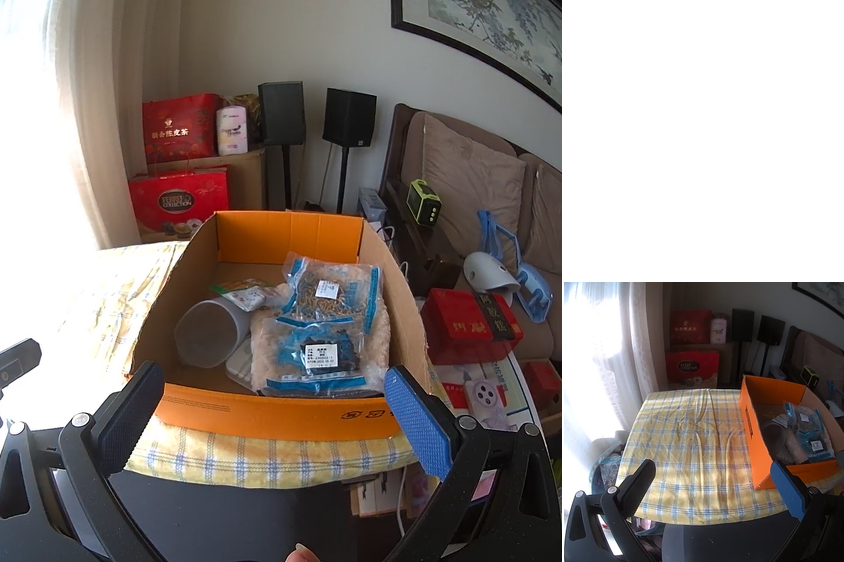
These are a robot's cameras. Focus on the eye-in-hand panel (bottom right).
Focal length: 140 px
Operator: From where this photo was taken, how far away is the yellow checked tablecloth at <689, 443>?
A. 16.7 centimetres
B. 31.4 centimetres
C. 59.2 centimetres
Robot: B.
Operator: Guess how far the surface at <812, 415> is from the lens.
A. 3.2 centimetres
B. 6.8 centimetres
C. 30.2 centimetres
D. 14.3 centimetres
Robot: C.
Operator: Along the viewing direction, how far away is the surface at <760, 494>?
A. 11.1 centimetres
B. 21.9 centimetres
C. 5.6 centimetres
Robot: B.
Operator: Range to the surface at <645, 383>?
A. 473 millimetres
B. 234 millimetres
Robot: A.
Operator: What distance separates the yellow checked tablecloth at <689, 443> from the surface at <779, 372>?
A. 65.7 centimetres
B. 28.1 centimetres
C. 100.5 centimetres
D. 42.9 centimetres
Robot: C.
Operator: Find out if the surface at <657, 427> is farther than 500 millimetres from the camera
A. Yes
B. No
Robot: B.
